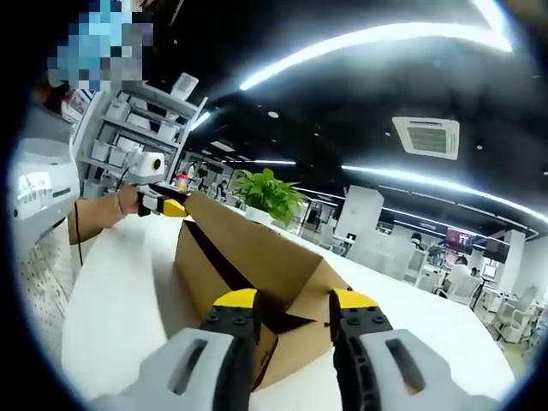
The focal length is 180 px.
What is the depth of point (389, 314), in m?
0.362
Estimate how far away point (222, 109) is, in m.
3.534
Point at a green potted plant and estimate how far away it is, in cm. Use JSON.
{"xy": [271, 199], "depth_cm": 84.6}
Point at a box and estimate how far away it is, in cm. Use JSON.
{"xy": [227, 252], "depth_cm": 13.8}
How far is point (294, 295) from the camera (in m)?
0.093
